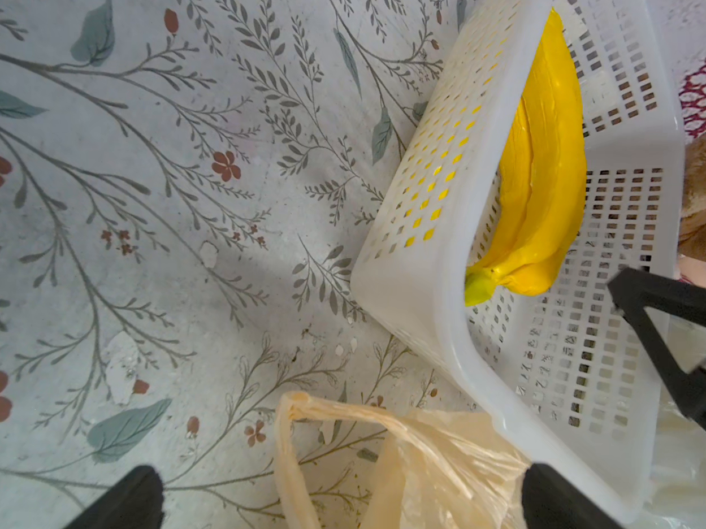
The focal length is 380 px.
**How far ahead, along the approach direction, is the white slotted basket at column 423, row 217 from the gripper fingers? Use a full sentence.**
Depth-wise, along the approach, the white slotted basket at column 423, row 217 lies in front of the fingers by 10.0 cm.

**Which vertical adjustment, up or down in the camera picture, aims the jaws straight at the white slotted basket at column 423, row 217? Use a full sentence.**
To aim directly at the white slotted basket at column 423, row 217, the end effector must shift, in its own camera frame, up.

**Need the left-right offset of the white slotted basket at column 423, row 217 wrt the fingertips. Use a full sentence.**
The sideways correction needed to align the end effector with the white slotted basket at column 423, row 217 is 3.2 cm right.

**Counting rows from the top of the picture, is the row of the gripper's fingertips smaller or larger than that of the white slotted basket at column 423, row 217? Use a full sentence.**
The row number is larger for the gripper's fingertips.

